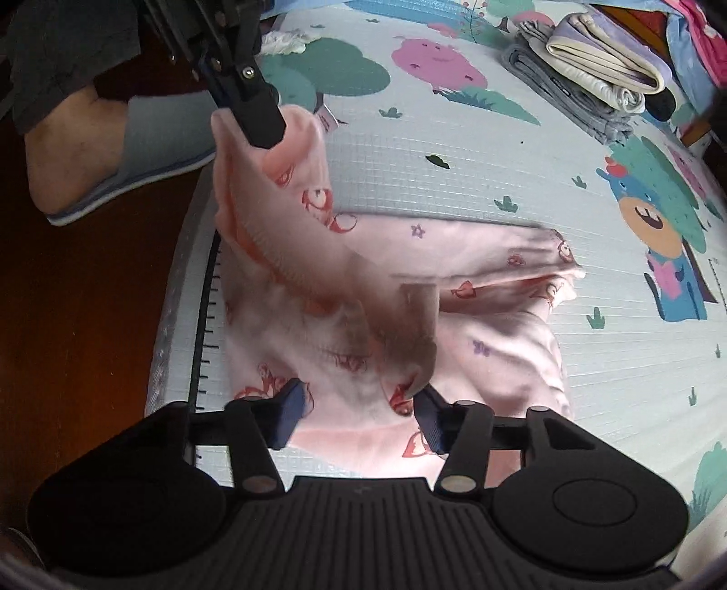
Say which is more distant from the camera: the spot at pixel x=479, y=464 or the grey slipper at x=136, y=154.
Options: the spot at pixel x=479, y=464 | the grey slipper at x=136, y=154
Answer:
the grey slipper at x=136, y=154
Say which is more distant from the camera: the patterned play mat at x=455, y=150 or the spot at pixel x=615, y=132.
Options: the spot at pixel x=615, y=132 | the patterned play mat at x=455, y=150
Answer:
the spot at pixel x=615, y=132
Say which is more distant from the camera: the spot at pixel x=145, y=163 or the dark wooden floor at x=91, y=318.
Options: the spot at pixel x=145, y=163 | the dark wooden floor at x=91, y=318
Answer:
the spot at pixel x=145, y=163
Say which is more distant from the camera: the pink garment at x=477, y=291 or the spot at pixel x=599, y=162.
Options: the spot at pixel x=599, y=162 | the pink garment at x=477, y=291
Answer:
the spot at pixel x=599, y=162
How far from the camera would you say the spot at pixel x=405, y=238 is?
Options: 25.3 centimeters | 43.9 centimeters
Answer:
25.3 centimeters
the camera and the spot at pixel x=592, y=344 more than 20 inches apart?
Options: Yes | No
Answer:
No
